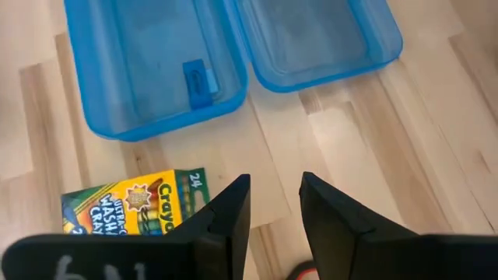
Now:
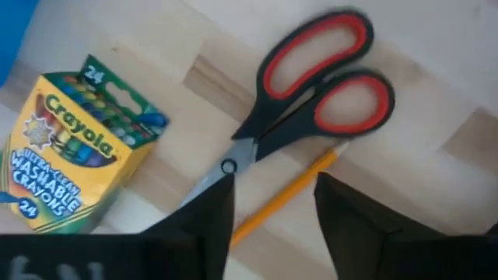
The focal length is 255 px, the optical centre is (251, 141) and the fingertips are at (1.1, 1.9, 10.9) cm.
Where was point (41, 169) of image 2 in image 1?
[115, 220]
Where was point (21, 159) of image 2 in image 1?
[109, 203]
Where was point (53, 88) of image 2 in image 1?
[173, 180]
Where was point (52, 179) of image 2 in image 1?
[116, 232]
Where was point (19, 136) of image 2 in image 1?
[123, 189]
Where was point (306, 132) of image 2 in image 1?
out of view
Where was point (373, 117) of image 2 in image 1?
out of view
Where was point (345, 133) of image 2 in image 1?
out of view
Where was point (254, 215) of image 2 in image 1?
out of view
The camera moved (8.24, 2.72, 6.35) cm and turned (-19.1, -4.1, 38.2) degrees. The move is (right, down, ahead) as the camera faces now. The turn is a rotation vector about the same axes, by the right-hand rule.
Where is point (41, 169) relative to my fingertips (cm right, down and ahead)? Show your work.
Same point in image 1: (115, 220)
Lens distortion: small
Corrected for the turn = (115, 220) rotated by (19.1, 4.1, -38.2) degrees = (190, 191)
Shift in x = 190 − 41 = 149 px
Pixels from centre = 190 − 251 = -61 px
Depth = (focal length × move right − pixels from centre × move ahead) / shift = (255 × 8.24 − (-61) × 6.35) / 149 = (2101.2 − (-387.35)) / 149 = 2488.55 / 149 = 16.7 cm
Right of the camera ≈ -14.0 cm
Down from the camera ≈ 1.9 cm
Offset = (right, down, depth) − fingertips = (-14.0, 1.9, 16.7) − (1.1, 1.9, 10.9) = (-15.1, 0.0, 5.8) cm
Between the fingers? no
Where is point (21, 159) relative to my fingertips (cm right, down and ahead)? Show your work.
Same point in image 1: (109, 203)
Lens distortion: small
Corrected for the turn = (109, 203) rotated by (19.1, 4.1, -38.2) degrees = (175, 183)
Shift in x = 175 − 21 = 154 px
Pixels from centre = 175 − 251 = -76 px
Depth = (focal length × move right − pixels from centre × move ahead) / shift = (255 × 8.24 − (-76) × 6.35) / 154 = (2101.2 − (-482.6)) / 154 = 2583.8 / 154 = 16.8 cm
Right of the camera ≈ -15.4 cm
Down from the camera ≈ 1.3 cm
Offset = (right, down, depth) − fingertips = (-15.4, 1.3, 16.8) − (1.1, 1.9, 10.9) = (-16.5, -0.6, 5.9) cm
Between the fingers? no
